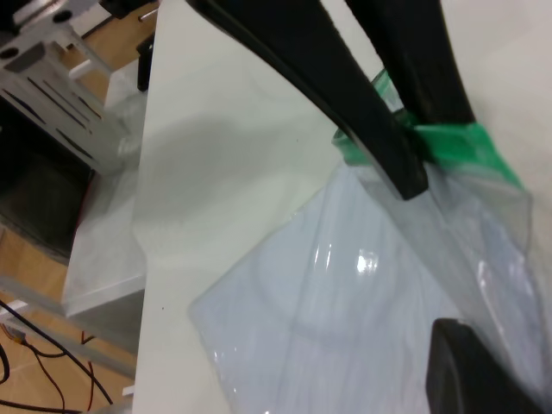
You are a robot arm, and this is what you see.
lens-to-point at (31, 213) distance (centimetres): 97.5
depth to the metal rack at (59, 77) (centimetres): 90.2
the point at (460, 27) distance from lens (centimetres): 38.0
distance from camera to the point at (463, 46) (centimetres): 37.0
the point at (276, 156) depth value (centimetres): 41.3
